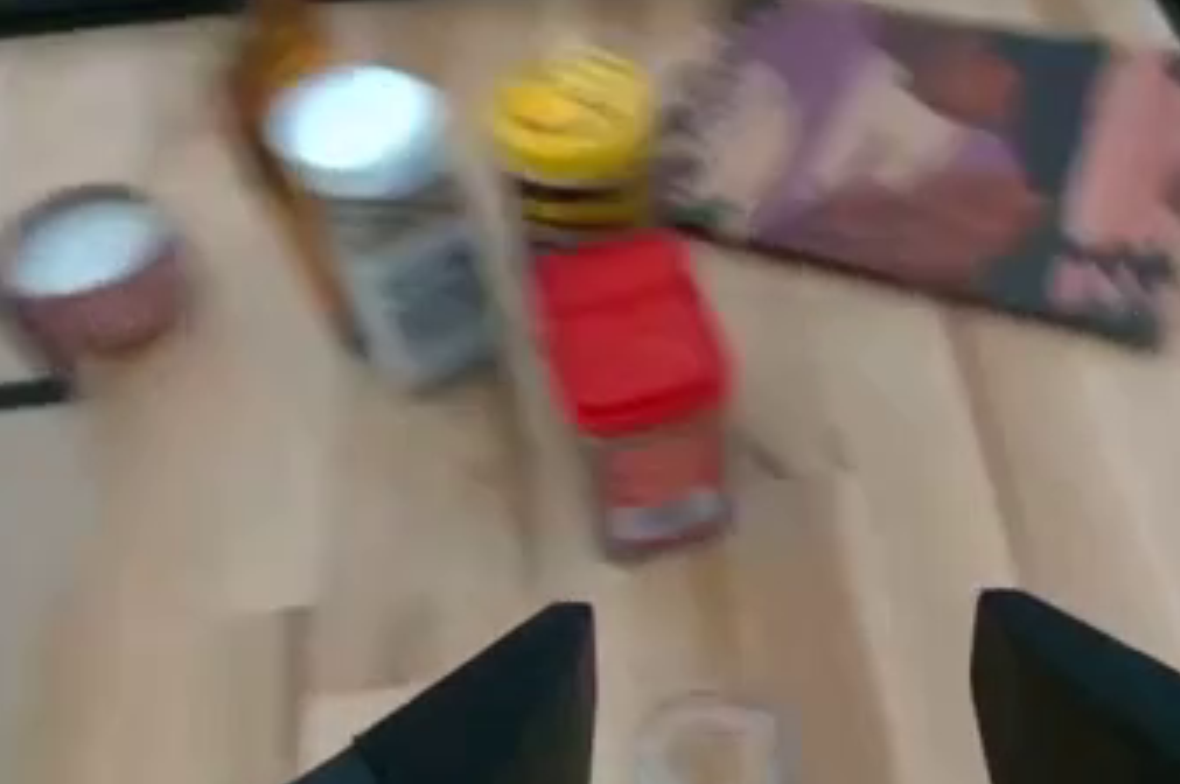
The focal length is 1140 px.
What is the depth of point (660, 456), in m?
0.319
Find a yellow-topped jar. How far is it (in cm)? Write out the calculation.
Position in the image: (575, 103)
Edges: (560, 54), (599, 232)
Span in pixels = sqrt((599 - 560)^2 + (232 - 54)^2) = 182 px
Real span: about 5.4 cm
Depth = focal length * real span / span in pixels = 1140 * 5.4 / 182 = 33.8 cm
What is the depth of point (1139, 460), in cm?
38.2
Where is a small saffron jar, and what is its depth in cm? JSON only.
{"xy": [632, 337], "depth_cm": 31.4}
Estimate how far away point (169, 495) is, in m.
0.388
